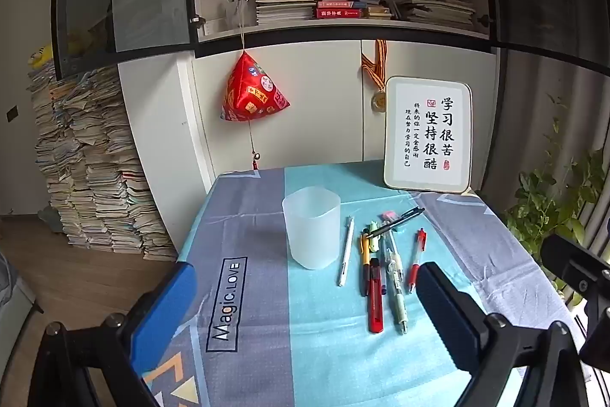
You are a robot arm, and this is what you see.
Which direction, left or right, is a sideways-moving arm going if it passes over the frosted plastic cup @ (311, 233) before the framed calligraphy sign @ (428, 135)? right
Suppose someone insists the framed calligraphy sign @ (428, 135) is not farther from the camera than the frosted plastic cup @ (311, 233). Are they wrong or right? wrong
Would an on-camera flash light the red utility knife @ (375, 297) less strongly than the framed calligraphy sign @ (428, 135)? no
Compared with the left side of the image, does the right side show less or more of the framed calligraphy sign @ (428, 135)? more
